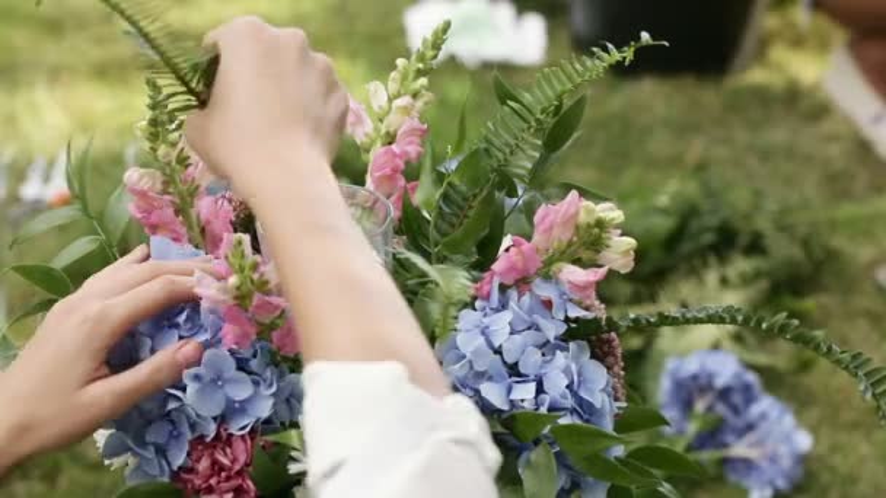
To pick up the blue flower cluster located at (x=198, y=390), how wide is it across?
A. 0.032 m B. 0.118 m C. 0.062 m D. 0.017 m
B.
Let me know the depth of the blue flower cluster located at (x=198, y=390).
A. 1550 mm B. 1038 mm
B.
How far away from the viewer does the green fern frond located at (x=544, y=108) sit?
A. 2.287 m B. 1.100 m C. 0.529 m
B.
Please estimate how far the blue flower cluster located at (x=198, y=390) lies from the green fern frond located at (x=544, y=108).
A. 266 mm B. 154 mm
A.
